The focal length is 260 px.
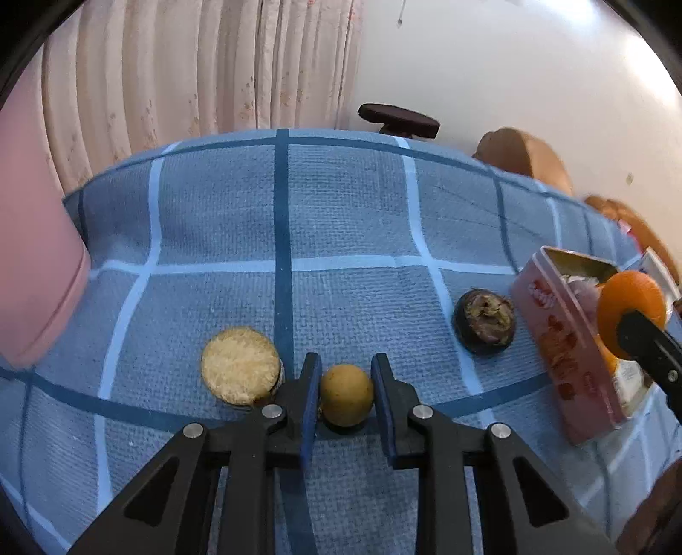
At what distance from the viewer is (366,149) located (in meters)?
0.191

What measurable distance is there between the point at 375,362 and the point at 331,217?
112 millimetres

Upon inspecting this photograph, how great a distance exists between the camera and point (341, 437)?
10.7cm

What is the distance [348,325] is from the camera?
0.147 metres

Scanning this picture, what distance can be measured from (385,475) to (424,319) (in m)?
0.094

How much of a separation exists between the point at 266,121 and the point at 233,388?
54.48 inches

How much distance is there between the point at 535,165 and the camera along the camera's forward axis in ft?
2.845

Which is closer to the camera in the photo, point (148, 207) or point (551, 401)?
point (551, 401)

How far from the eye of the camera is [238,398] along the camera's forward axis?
3.40 inches

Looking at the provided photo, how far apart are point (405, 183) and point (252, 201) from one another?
12.1cm

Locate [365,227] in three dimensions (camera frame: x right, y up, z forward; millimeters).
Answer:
(16, 48, 186)

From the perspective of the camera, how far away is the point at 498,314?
0.438 ft

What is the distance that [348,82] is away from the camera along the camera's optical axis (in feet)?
5.464

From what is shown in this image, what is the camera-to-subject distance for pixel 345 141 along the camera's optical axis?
0.621ft

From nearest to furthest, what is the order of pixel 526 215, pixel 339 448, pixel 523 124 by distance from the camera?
pixel 339 448, pixel 526 215, pixel 523 124

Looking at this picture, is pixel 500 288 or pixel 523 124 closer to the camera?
pixel 500 288

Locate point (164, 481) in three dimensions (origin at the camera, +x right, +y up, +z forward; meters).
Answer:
(-0.050, -0.052, 0.046)

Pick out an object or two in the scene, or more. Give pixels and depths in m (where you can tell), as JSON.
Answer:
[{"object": "blue checked bedcover", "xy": [341, 222], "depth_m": 0.183}, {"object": "pink tin", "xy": [567, 341]}]
